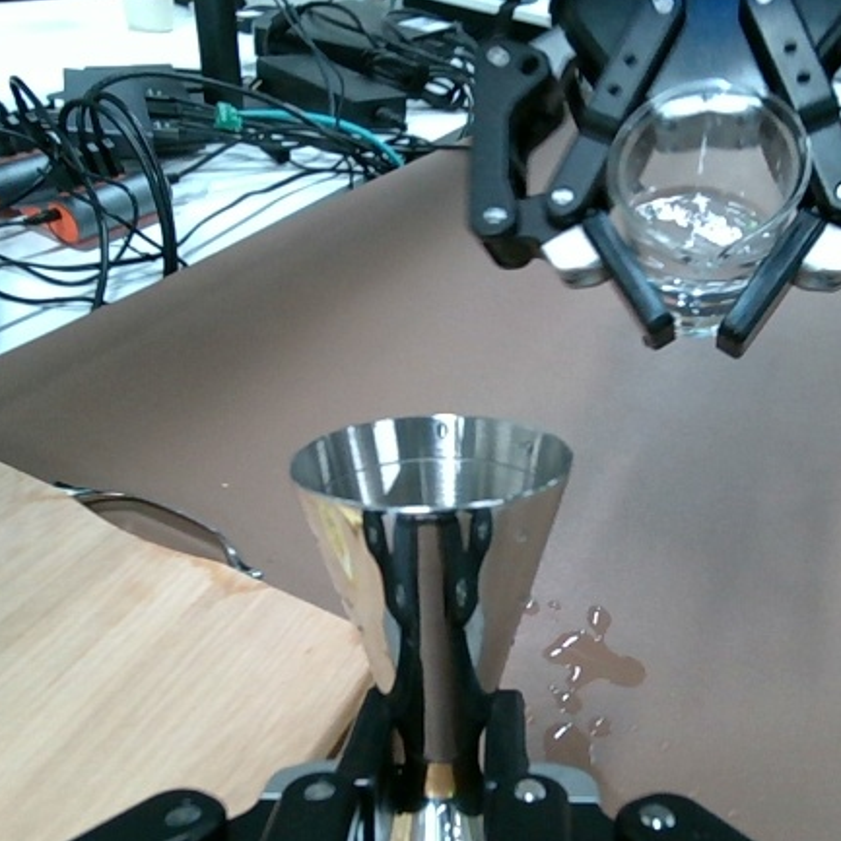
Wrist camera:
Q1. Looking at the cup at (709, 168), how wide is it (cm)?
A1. Approx. 5 centimeters.

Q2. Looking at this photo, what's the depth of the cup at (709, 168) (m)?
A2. Approx. 0.21 meters.

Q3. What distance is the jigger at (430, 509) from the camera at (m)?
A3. Approx. 0.11 meters.

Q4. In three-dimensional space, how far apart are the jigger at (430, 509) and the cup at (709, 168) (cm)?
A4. Approx. 15 centimeters.

